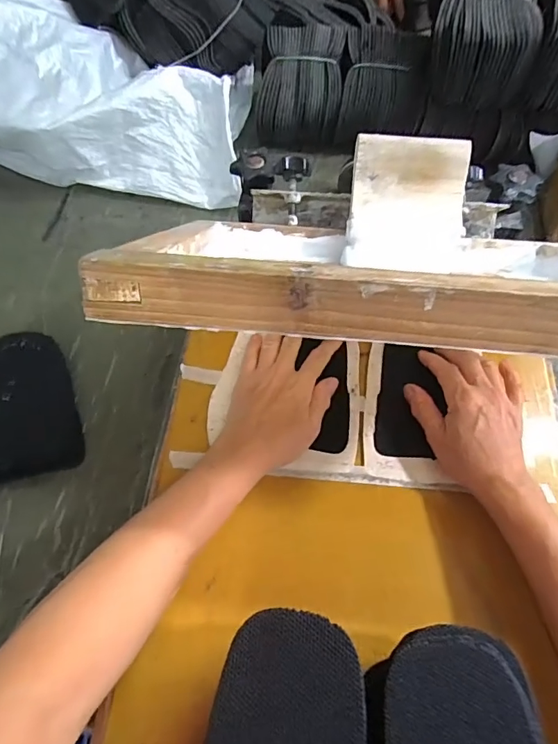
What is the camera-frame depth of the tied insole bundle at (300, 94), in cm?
67.3
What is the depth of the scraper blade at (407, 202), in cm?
41.8
